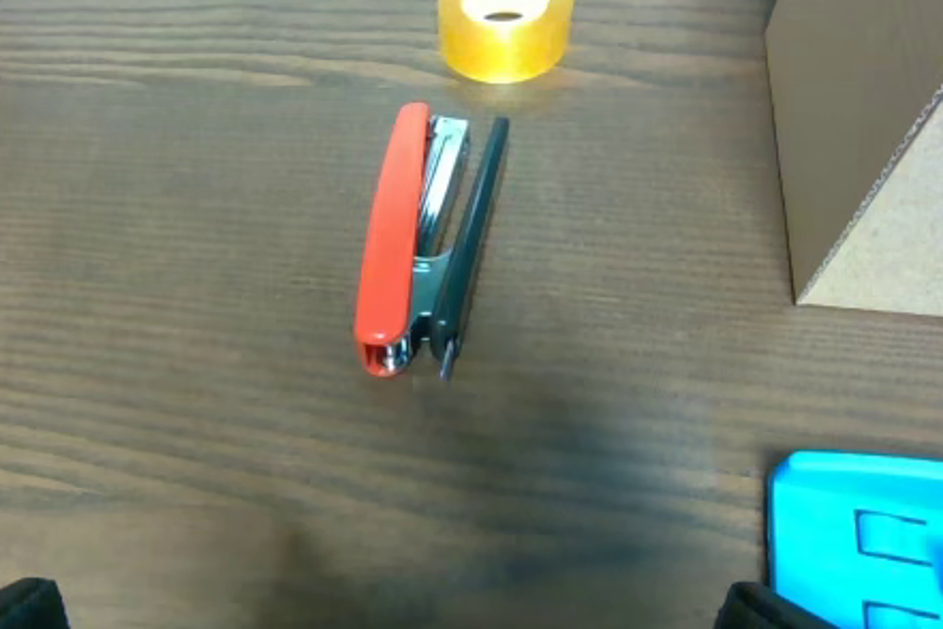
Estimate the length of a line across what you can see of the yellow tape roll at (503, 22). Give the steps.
Physical size ≈ 5.0 cm
Opposite edges: (439, 35), (567, 35)
Size in pixels = 567 - 439 = 128 px
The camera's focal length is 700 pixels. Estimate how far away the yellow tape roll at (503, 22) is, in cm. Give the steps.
Depth = focal length × physical size / size in pixels = 700 × 5.0 / 128 = 27.3 cm
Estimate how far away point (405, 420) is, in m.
0.205
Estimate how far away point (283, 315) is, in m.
0.228
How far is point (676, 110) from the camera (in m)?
0.257
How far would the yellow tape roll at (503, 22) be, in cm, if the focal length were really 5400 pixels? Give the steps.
Depth = focal length × physical size / size in pixels = 5400 × 5.0 / 128 = 210.9 cm
